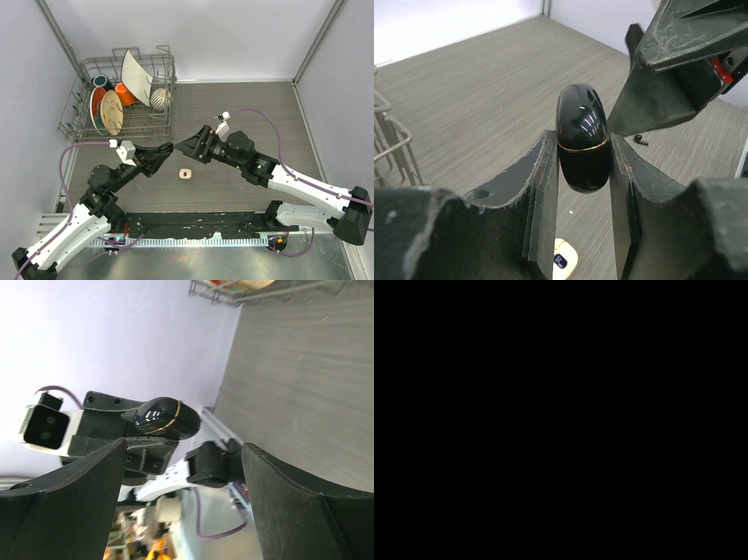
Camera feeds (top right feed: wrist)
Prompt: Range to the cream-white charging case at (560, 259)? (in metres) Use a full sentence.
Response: Looking through the camera, the cream-white charging case at (560, 259) is about 0.349 m away.

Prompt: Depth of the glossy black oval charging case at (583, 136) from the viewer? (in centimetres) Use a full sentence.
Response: Measured from the camera, the glossy black oval charging case at (583, 136) is 12.2 cm away.

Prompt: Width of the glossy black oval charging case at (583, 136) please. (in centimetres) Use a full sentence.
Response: The width across the glossy black oval charging case at (583, 136) works out to 2.3 cm.

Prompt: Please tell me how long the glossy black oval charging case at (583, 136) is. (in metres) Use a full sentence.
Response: In the real world, the longest dimension of the glossy black oval charging case at (583, 136) is about 0.051 m.

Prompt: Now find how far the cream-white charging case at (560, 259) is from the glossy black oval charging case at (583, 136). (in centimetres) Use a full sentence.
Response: In the real scene, the glossy black oval charging case at (583, 136) and the cream-white charging case at (560, 259) are separated by 28.7 cm, point to point.

